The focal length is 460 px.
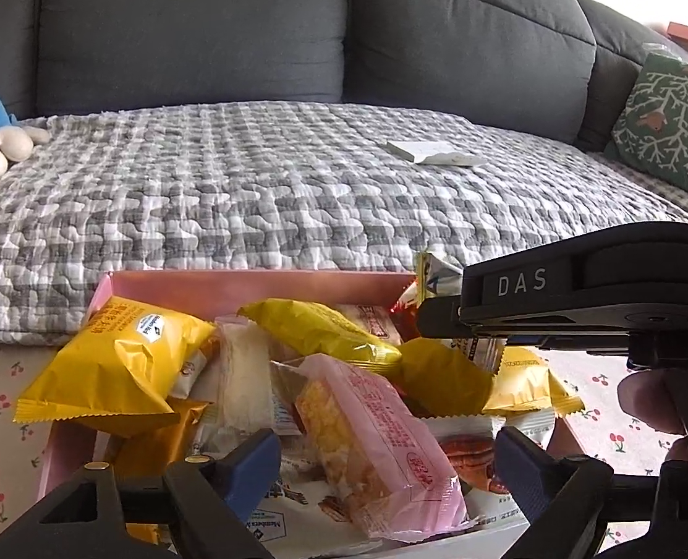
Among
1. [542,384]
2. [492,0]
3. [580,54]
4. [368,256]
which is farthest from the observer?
[580,54]

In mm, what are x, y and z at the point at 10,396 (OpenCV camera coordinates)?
(-222, 69, 239)

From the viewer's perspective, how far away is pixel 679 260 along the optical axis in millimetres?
76

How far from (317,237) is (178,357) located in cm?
15.6

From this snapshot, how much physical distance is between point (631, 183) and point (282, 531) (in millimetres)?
804

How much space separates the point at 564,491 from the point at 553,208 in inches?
16.51

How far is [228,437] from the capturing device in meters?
0.206

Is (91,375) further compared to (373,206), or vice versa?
(373,206)

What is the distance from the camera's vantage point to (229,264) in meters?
0.328

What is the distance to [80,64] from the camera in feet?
2.006

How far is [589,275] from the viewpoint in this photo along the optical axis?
9.5cm

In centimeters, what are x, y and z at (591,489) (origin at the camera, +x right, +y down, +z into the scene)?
(5.0, 4.2, 7.7)

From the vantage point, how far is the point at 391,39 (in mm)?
777

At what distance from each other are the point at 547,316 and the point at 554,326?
0.049 ft

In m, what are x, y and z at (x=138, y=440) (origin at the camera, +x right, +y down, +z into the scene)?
(-0.096, 0.071, 0.188)

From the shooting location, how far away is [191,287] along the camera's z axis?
0.290 metres

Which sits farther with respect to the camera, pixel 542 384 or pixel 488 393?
pixel 542 384

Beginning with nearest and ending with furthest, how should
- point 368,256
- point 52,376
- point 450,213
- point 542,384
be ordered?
point 52,376, point 542,384, point 368,256, point 450,213

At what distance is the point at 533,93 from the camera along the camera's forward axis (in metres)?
0.866

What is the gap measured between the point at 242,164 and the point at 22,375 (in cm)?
27.6

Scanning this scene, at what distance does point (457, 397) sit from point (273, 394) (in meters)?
0.092

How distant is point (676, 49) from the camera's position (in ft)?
3.272

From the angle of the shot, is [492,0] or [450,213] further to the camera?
[492,0]
